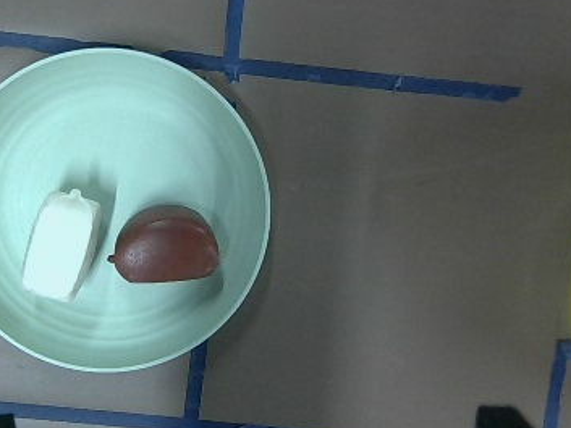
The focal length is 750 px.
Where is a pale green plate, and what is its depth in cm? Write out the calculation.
Location: (118, 125)
Edges: (105, 49), (105, 370)
Apparent size = 370 - 49 = 321 px
Actual size ~ 19.9 cm
Depth = focal length * actual size / apparent size = 750 * 19.9 / 321 = 46.5 cm
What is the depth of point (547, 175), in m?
0.489
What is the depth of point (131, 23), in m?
0.472
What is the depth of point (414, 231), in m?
0.491
